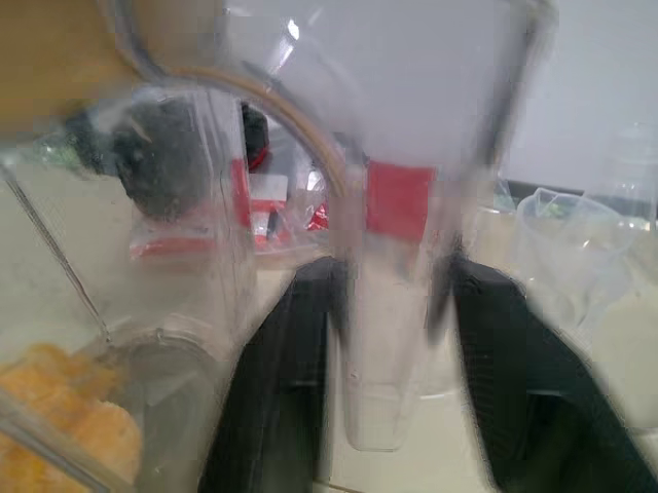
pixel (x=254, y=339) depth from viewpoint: 67 mm
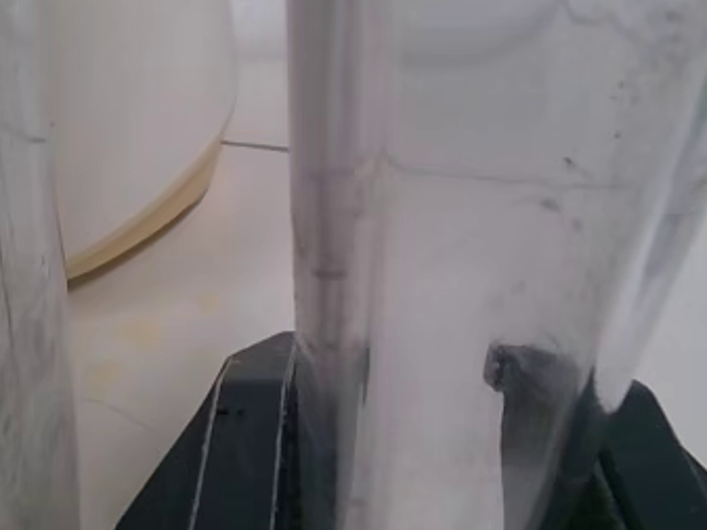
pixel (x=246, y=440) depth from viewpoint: 68 mm
